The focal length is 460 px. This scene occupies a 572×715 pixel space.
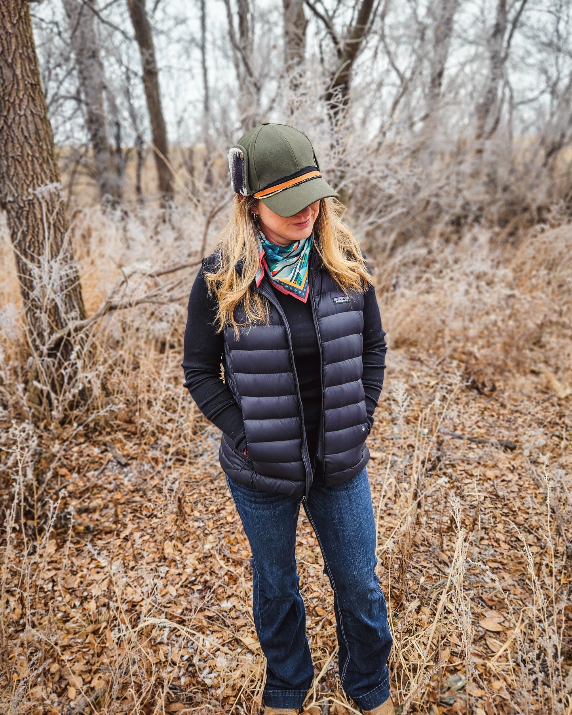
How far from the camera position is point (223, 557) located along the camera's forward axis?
2.73 meters

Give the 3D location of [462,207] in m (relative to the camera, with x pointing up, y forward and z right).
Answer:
(3.04, 9.35, 3.56)

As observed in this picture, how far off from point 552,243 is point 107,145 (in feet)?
28.0

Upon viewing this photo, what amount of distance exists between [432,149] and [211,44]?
5.24 metres

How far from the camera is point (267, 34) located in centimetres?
693

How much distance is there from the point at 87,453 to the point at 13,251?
167 cm

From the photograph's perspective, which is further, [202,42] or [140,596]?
[202,42]

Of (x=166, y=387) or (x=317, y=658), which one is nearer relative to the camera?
(x=317, y=658)

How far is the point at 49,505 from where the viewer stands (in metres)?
2.96

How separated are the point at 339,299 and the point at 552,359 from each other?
4.21 m

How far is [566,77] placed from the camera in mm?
10062

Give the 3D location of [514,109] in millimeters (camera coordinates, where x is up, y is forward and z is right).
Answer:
(5858, 10945, 5413)

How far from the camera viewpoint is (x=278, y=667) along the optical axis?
181cm

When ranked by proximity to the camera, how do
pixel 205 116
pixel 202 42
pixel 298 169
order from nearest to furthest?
pixel 298 169
pixel 205 116
pixel 202 42

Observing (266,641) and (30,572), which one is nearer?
(266,641)

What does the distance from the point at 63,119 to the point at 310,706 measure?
9.82 metres

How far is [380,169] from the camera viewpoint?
219 inches

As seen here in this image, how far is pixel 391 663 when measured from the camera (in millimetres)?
2010

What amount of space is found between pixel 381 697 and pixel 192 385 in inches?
55.5

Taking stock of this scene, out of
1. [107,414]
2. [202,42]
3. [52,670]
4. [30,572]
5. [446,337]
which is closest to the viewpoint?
[52,670]

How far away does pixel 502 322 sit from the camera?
538 cm

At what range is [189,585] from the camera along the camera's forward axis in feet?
8.41

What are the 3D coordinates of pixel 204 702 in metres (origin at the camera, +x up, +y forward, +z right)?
(-1.48, 1.99, -0.35)
